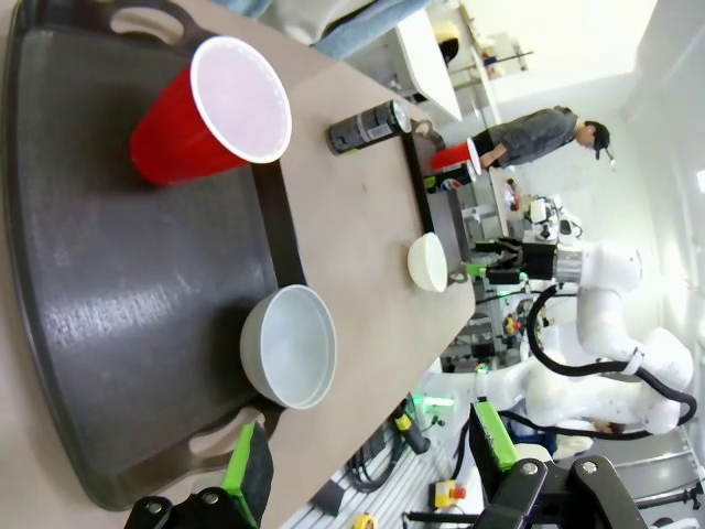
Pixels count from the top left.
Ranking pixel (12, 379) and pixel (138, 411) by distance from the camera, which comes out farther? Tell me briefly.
Pixel (138, 411), I'd say.

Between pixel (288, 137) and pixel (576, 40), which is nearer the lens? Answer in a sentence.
Pixel (288, 137) is in front.

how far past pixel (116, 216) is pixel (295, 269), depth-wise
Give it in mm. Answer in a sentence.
It's 161 mm farther away.

